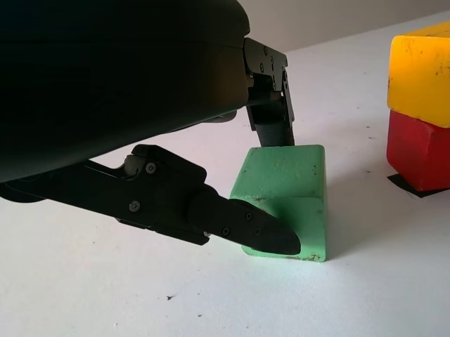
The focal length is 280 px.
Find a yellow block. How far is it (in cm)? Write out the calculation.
Position in the image: (419, 64)
Opposite edges: (418, 30), (418, 118)
Apparent size = 118 - 30 = 88 px
Real size ≈ 4.9 cm
Distance = focal length × real size / apparent size = 280 × 4.9 / 88 = 15.6 cm
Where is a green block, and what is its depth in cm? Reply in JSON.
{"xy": [282, 180], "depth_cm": 13.6}
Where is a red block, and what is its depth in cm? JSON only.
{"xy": [418, 143], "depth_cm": 17.1}
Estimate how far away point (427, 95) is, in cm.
15.4
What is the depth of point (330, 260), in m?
0.154
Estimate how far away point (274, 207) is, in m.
0.133
